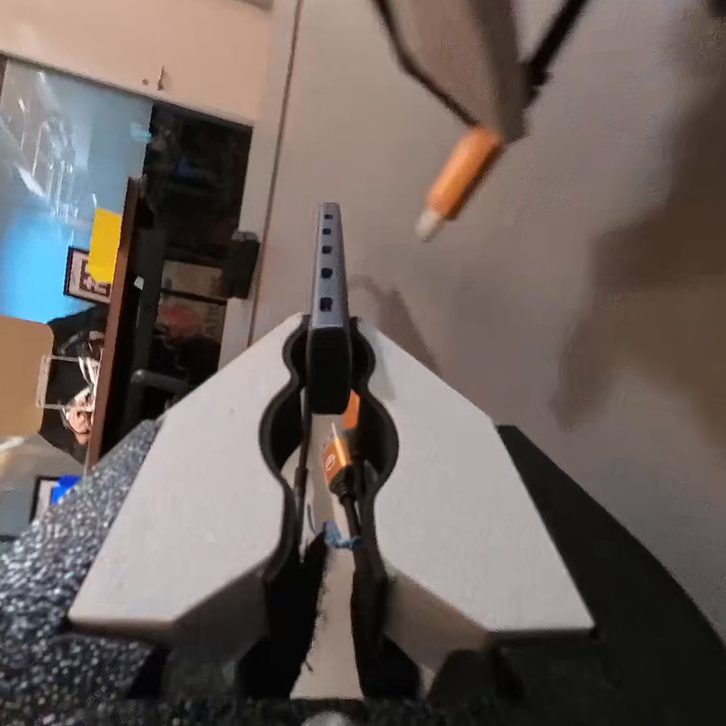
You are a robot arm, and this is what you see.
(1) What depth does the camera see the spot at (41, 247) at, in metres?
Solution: 3.432
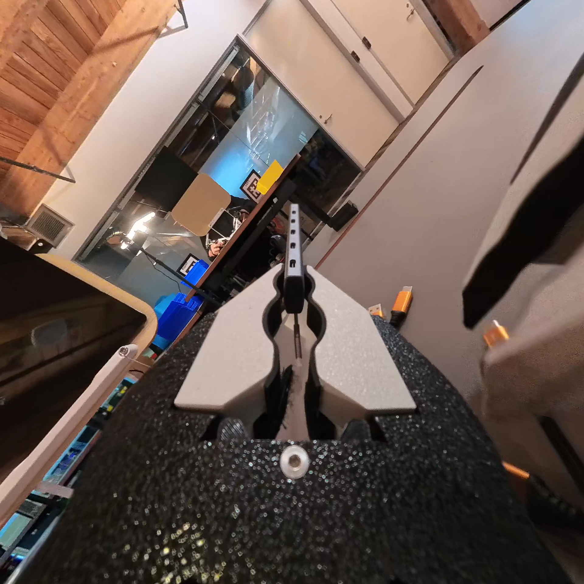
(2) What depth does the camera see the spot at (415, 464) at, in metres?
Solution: 0.050
